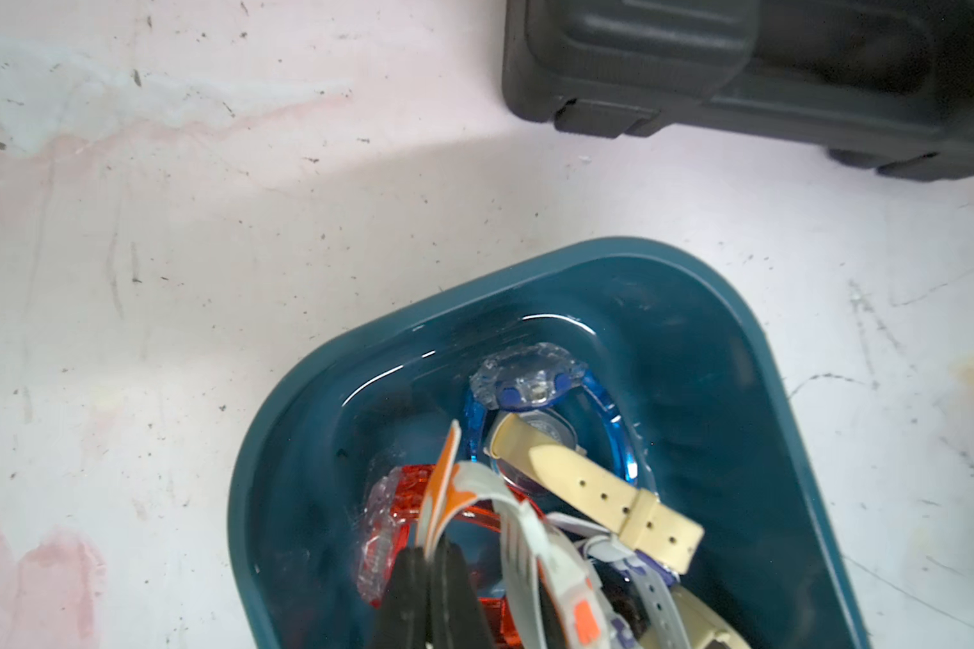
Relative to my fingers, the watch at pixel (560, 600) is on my right.
